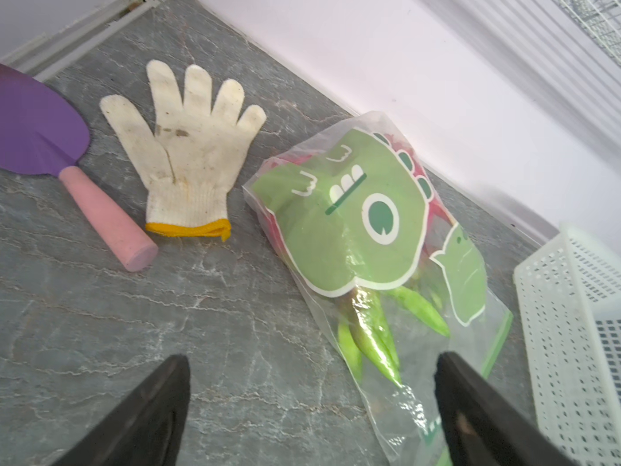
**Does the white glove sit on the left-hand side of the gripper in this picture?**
yes

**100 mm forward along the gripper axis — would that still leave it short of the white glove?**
yes

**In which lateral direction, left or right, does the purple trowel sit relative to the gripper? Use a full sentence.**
To grasp the purple trowel, the jaws have to slide left.

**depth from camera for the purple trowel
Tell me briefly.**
The depth at the purple trowel is 252 mm.

